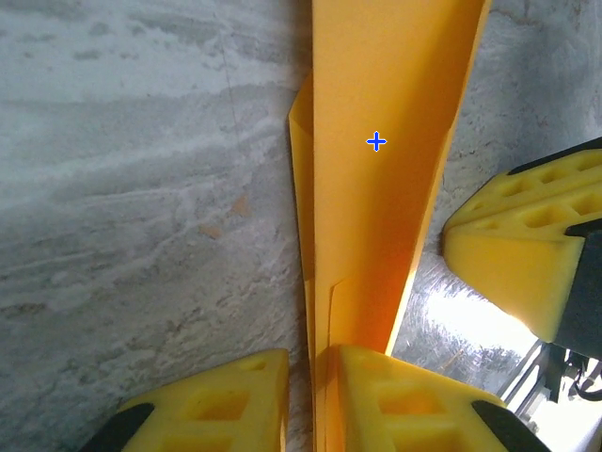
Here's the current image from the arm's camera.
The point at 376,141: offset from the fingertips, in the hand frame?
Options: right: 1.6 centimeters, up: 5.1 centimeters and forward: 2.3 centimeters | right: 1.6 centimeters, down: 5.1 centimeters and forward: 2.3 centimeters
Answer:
right: 1.6 centimeters, up: 5.1 centimeters and forward: 2.3 centimeters
